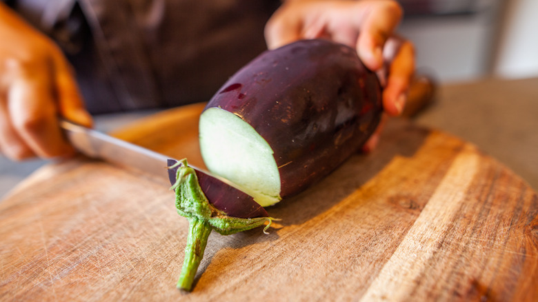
How wide should I open the fingers to get around the eggplant stem, in cm? Answer: 1.0 centimetres
At what distance from the camera does the green calyx appear, in cm? Answer: 24.0 centimetres
How long is the green calyx in actual size, in cm? Answer: 7.3 centimetres
Tell me the distance between the camera and the eggplant stem. In cm, please. Answer: 22.8 centimetres
